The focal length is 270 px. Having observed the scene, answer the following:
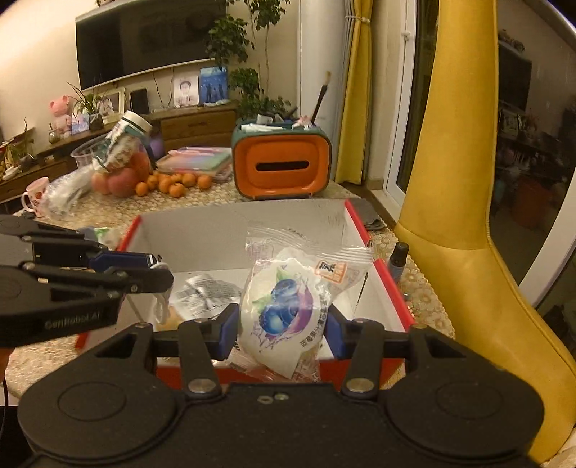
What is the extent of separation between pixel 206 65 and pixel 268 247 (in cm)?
202.5

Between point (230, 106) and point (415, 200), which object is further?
point (230, 106)

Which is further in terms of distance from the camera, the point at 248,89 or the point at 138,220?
the point at 248,89

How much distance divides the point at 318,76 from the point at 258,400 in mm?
1698

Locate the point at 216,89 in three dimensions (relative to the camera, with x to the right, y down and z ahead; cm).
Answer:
(-48.6, -114.6, 168.1)

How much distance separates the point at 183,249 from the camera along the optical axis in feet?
1.176

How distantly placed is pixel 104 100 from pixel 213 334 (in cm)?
230.0

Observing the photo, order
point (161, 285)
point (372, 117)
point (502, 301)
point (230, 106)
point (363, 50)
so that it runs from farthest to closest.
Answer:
point (230, 106) > point (372, 117) > point (363, 50) > point (502, 301) > point (161, 285)

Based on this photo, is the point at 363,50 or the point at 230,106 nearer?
the point at 363,50

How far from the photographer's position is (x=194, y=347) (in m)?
0.073

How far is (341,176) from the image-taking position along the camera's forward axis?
161.4 cm

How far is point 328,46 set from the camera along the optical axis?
123.3 centimetres

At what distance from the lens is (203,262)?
1.233 feet

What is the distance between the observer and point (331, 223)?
0.355 m

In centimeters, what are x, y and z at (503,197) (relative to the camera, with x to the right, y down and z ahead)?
(185.4, -41.1, 166.8)

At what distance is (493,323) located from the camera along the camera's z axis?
0.329 meters

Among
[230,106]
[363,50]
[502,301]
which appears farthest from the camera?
[230,106]

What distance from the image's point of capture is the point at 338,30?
1.156m

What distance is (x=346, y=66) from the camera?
124.7cm

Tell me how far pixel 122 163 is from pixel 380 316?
2.116 feet

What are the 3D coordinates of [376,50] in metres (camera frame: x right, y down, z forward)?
(0.525, -1.106, 1.149)

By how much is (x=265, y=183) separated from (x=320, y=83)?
1.262 m

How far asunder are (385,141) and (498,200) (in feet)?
4.080
